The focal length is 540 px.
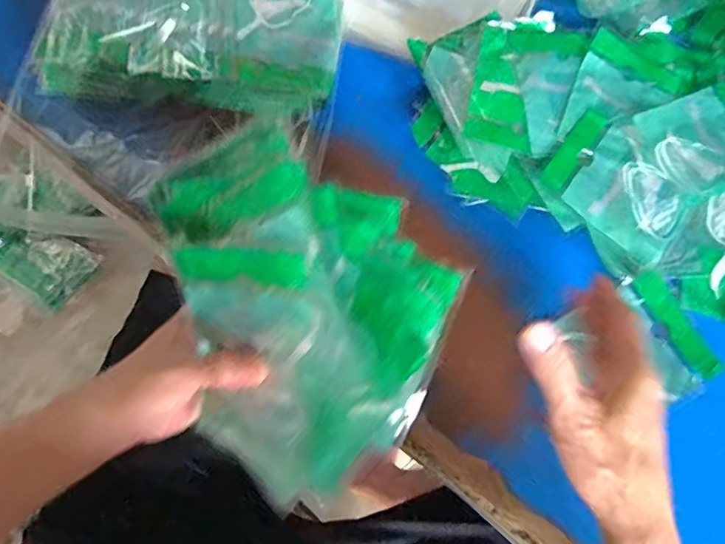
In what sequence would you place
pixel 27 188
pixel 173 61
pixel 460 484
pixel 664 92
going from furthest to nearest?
pixel 27 188
pixel 664 92
pixel 173 61
pixel 460 484

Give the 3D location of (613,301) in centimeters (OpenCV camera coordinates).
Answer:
(16.7, 1.9, 36.1)

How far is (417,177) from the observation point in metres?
0.501

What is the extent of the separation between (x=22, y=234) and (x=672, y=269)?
48.91 inches

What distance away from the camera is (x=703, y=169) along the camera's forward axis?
1.672ft

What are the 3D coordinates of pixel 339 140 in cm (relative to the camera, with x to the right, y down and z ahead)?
(-2.1, -12.0, 49.5)

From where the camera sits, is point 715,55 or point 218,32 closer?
point 218,32

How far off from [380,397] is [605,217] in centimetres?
28.8

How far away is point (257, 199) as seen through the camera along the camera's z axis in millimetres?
324

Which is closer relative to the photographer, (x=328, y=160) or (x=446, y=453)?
(x=446, y=453)

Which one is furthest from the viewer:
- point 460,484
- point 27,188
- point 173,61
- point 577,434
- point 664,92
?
point 27,188

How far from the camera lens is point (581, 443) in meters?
0.311

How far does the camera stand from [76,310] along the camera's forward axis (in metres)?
1.188

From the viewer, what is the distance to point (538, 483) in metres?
0.408

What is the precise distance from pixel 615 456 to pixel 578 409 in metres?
0.032

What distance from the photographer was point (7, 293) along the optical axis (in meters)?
1.178

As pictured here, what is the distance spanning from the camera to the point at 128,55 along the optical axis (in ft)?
1.547

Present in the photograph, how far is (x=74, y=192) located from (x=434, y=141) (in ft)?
3.357

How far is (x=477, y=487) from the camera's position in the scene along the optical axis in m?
0.421

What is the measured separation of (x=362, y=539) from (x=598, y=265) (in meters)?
0.358

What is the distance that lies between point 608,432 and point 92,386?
331 mm

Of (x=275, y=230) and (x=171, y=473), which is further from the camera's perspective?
(x=171, y=473)

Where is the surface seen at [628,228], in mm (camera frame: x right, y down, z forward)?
(237, -39, 484)
